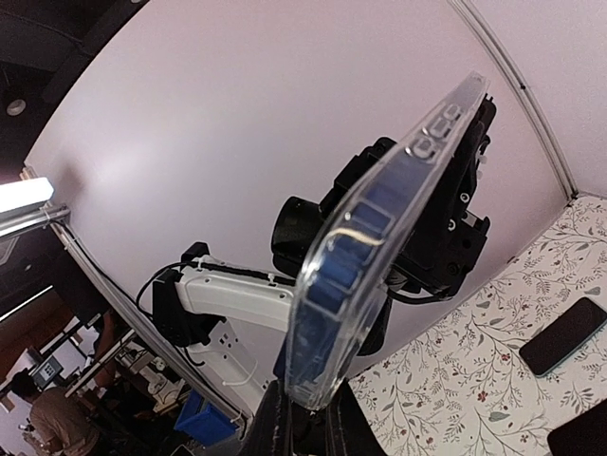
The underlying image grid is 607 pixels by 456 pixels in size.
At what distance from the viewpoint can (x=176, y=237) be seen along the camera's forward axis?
655 millimetres

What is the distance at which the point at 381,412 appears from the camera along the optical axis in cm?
51.7

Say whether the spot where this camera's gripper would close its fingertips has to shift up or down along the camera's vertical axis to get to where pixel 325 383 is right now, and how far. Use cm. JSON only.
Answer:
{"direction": "up", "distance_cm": 1.8}

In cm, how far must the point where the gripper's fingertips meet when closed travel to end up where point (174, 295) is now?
30.8

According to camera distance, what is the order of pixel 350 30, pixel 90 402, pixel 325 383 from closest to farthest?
pixel 325 383
pixel 350 30
pixel 90 402

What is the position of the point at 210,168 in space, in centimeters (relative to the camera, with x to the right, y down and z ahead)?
(-19.0, -11.6, 61.9)

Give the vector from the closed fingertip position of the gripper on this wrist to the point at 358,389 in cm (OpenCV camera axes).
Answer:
(10.9, 28.9, 52.2)

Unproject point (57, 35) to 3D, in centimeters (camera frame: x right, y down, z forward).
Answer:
(-180.8, -139.2, 157.8)

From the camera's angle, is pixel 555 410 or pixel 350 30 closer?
pixel 555 410

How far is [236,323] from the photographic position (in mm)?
696

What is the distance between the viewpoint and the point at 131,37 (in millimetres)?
546

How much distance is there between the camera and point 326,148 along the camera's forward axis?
60.8cm

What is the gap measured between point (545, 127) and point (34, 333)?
17.607 feet

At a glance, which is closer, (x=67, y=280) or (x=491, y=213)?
(x=491, y=213)

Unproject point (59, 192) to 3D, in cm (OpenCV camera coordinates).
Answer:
(-60.5, -8.5, 63.2)

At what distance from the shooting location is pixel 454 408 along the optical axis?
1.361 ft

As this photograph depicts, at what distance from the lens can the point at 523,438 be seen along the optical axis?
28.9 centimetres

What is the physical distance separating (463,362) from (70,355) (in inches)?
162.30

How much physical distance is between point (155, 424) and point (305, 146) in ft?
12.209

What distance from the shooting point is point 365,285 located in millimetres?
50

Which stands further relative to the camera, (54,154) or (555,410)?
(54,154)

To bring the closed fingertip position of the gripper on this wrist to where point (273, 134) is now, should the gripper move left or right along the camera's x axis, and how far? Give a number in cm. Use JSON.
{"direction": "left", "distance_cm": 6.3}

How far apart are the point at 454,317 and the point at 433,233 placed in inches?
21.21

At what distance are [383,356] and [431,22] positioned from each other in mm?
743

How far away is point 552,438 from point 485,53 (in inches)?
27.48

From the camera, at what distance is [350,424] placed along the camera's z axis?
0.065 meters

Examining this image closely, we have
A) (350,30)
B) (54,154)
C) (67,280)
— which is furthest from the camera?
(67,280)
